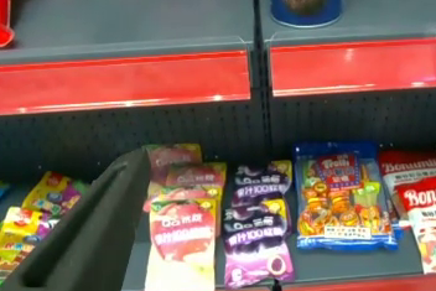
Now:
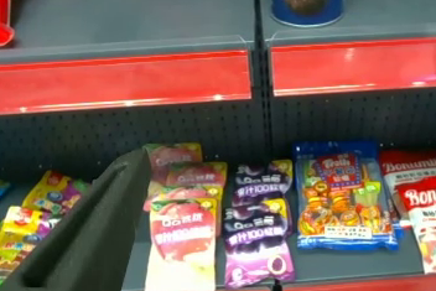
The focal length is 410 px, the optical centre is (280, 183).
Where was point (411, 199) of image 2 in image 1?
[411, 200]
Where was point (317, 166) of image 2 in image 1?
[317, 167]
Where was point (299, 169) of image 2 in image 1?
[298, 169]
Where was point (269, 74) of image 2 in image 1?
[268, 75]
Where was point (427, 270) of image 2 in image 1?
[427, 270]
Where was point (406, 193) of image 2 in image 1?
[406, 194]
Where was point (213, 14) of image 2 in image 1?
[213, 15]
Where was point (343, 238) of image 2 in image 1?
[343, 238]
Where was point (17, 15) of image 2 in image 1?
[17, 16]
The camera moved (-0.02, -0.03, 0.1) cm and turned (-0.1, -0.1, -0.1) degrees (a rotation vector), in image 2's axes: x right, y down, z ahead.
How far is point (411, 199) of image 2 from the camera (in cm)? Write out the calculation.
In image 1: (411, 200)
Lens distortion: small
Without the rotation = (411, 200) rotated by (0.1, 0.1, 0.1) degrees = (412, 200)
Disparity in x = 412 - 411 = 1 px, too small to triangulate
Depth by eye: about 72.3 cm
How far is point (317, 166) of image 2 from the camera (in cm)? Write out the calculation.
In image 1: (317, 167)
Lens distortion: small
Without the rotation = (317, 167) rotated by (0.1, 0.1, 0.1) degrees = (318, 166)
Disparity in x = 318 - 317 = 1 px, too small to triangulate
Depth by eye: about 78.1 cm
